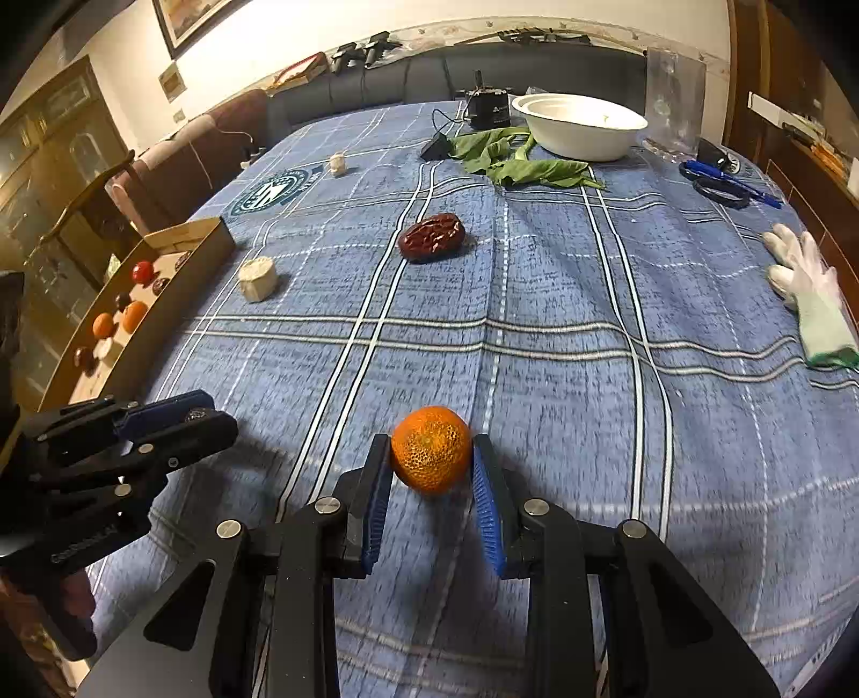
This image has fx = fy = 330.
(1) If the camera turned away from the white bowl at (577,126) by mistake, from which edge of the view would the white bowl at (577,126) leave, right or left?
Solution: Right.
(2) After a quarter turn to the right, which edge would the white bowl at (577,126) be closer to, the top or bottom?
Solution: Bottom.
